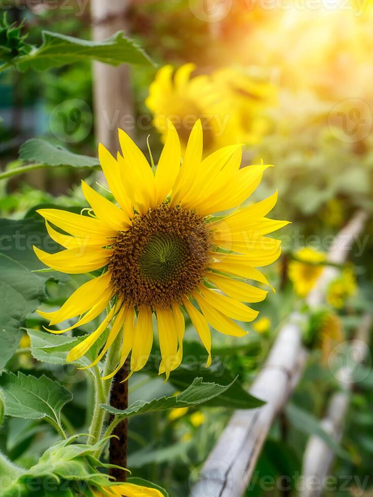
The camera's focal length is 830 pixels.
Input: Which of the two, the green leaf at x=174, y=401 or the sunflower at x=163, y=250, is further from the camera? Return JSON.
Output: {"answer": "sunflower"}
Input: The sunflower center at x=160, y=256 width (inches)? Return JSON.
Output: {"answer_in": 4.2}
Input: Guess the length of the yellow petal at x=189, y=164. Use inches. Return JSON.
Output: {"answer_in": 4.1}
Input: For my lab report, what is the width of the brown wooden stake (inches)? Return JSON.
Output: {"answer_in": 0.9}
